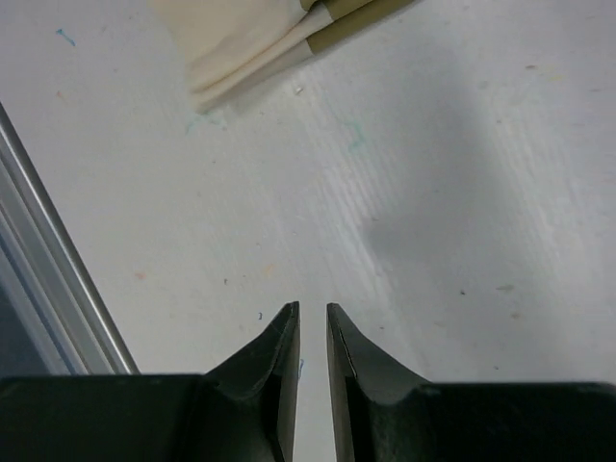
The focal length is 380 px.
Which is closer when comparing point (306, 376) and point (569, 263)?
point (569, 263)

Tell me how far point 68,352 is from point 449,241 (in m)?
0.315

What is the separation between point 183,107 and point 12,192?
17.4 centimetres

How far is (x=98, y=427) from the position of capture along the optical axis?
3.4cm

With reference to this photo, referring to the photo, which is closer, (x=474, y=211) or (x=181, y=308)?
(x=474, y=211)

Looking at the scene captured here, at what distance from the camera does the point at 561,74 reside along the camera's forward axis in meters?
0.151

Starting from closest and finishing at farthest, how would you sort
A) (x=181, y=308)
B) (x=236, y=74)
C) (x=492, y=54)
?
(x=492, y=54) → (x=236, y=74) → (x=181, y=308)

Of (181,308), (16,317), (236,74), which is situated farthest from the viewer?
(16,317)

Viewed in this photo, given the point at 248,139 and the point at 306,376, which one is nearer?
the point at 248,139

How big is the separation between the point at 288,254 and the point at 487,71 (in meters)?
0.134

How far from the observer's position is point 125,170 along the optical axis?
24.5cm

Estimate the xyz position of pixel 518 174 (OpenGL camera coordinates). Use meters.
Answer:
(0.090, 0.028, -0.167)

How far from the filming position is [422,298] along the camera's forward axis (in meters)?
0.198

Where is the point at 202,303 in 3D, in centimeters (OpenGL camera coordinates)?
(-7.6, -4.4, -25.3)

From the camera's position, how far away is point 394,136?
181 mm

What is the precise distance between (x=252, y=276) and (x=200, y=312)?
0.053 metres

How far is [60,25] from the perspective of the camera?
0.233 metres

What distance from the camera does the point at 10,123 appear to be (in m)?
0.271

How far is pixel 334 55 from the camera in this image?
7.11 inches

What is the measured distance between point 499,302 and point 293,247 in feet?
0.363

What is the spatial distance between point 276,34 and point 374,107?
62 mm

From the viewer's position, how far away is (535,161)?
0.534 ft

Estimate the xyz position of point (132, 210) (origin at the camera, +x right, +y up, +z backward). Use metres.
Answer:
(-0.123, 0.018, -0.252)
